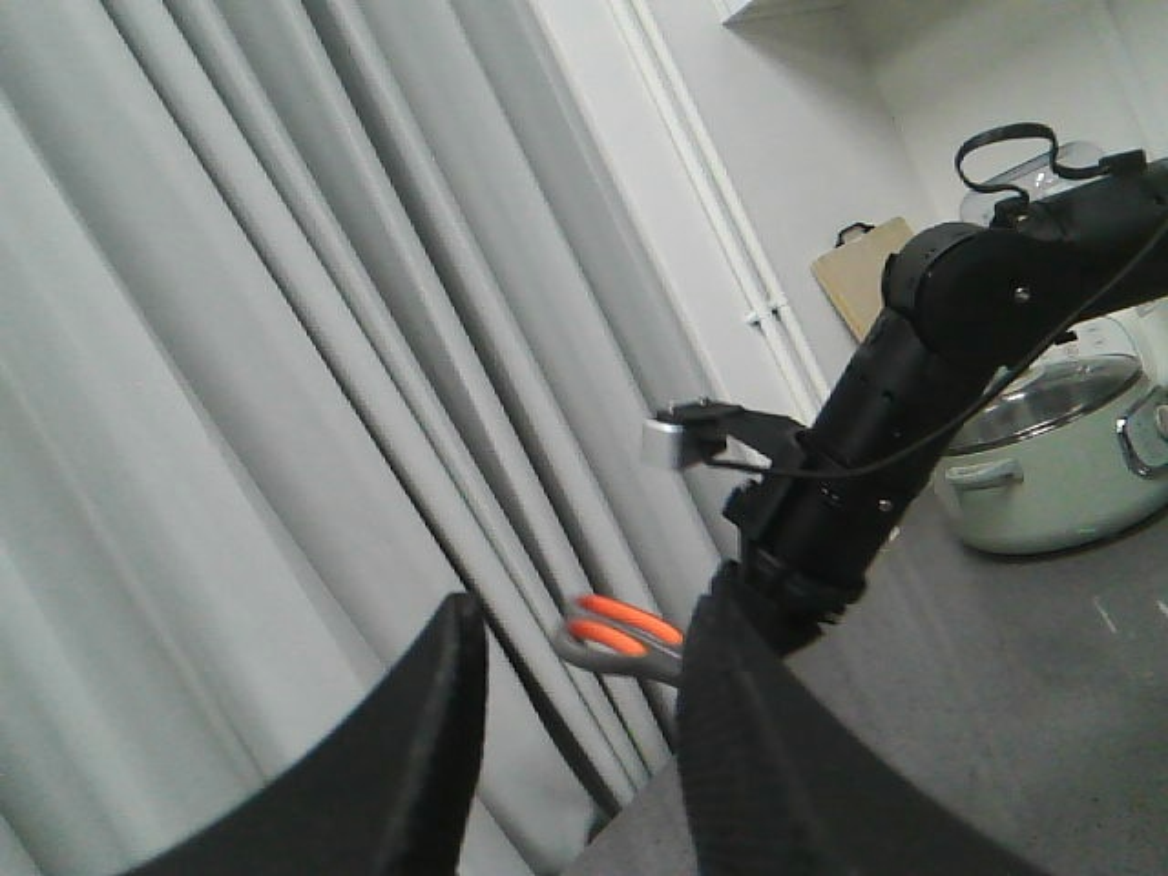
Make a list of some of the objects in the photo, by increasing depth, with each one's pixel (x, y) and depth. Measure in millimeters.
1. gray curtain: [323, 322]; 808 mm
2. wooden cutting board: [849, 274]; 1363 mm

